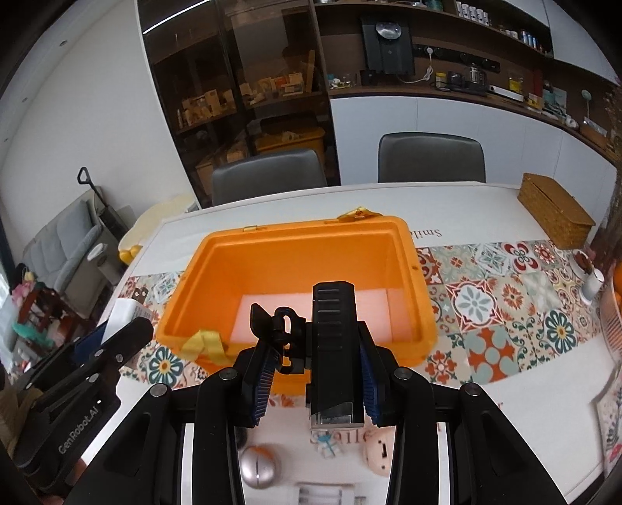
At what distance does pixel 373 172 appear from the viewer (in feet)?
3.540

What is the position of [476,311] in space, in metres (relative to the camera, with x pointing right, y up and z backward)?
(0.273, -0.074, -0.334)

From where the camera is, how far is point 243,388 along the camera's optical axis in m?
0.071

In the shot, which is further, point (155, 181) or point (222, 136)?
point (155, 181)

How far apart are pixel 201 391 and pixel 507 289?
49.1 cm

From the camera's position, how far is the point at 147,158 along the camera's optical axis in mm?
1315

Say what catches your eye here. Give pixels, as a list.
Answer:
- wicker box [556,211]

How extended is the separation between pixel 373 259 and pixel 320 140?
1.029 metres

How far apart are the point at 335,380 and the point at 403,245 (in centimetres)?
20.9

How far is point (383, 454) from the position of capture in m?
0.199

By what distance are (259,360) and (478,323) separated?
37.5 cm

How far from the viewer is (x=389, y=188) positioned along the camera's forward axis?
25.26 inches

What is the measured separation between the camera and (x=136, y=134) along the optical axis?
1.159 m

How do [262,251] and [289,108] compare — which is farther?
[289,108]

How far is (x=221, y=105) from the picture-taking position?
972 mm

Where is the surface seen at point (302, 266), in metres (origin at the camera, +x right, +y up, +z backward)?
(-0.018, 0.002, -0.361)

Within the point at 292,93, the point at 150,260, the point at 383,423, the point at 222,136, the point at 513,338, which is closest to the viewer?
the point at 383,423

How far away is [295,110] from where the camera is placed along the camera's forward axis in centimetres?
134.4
